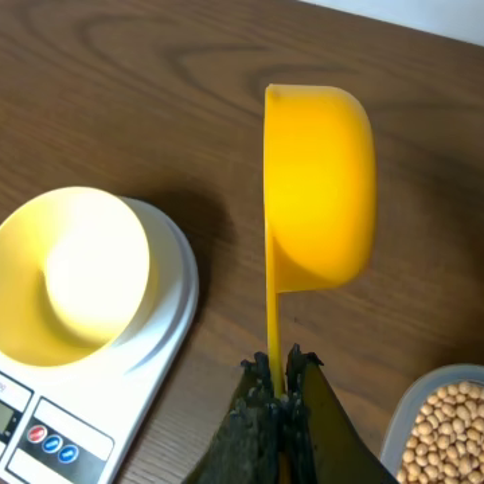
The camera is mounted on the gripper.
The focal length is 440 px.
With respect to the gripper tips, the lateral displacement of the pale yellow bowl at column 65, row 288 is 0.150 m to the left.
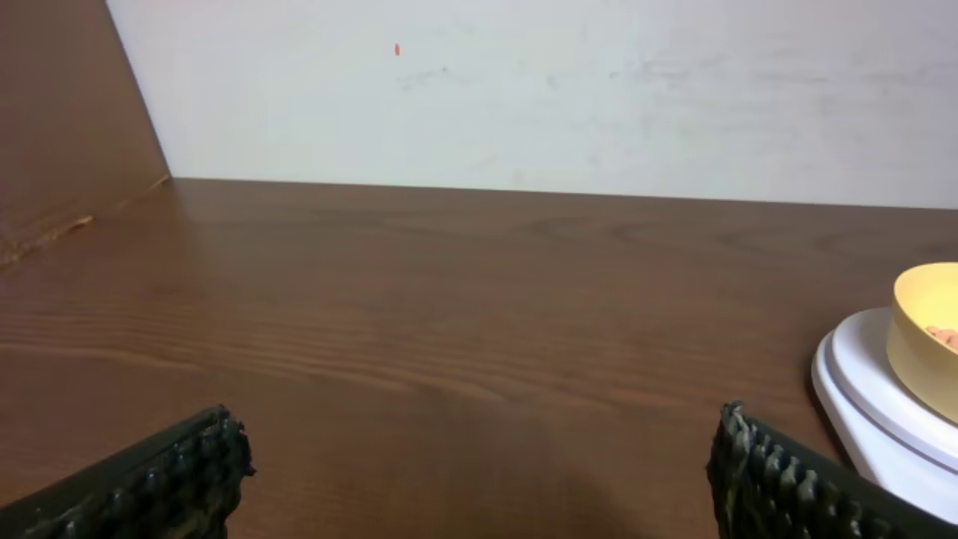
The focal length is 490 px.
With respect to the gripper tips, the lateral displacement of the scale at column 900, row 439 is 0.223 m to the right.
